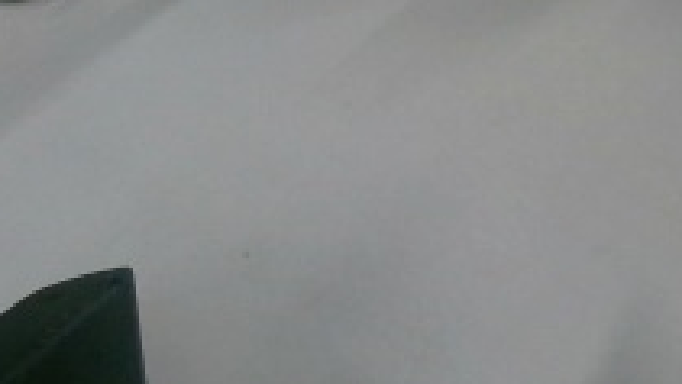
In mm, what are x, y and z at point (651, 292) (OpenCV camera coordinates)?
(68, 22, 147)

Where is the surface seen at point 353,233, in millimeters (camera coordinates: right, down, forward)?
(3, 9, 155)

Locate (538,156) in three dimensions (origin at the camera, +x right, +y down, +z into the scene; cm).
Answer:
(4.9, -0.9, 17.3)

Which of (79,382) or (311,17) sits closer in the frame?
(79,382)

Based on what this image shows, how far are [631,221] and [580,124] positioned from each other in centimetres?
3.3

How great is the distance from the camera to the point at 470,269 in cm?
15.0

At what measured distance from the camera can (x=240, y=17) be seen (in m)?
0.203

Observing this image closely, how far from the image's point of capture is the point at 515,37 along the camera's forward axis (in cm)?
20.3

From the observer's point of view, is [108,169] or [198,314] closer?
[198,314]

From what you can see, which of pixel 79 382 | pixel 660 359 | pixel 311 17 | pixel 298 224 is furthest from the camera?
pixel 311 17

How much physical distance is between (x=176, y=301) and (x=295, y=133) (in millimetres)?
53

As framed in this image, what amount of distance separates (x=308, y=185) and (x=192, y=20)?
0.067 m

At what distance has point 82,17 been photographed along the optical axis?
20.0 centimetres

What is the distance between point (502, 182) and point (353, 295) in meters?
0.048

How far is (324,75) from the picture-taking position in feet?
0.618

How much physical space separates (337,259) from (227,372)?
0.110ft

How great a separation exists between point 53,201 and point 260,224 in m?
0.044

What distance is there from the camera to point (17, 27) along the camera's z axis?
0.642ft

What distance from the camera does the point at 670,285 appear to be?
0.148 metres

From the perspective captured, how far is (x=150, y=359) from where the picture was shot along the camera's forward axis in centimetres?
13.4

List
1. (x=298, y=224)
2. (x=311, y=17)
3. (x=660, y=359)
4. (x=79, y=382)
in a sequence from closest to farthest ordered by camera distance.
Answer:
(x=79, y=382)
(x=660, y=359)
(x=298, y=224)
(x=311, y=17)

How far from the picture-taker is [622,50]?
0.202 metres

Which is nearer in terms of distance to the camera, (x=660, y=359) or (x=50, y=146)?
(x=660, y=359)
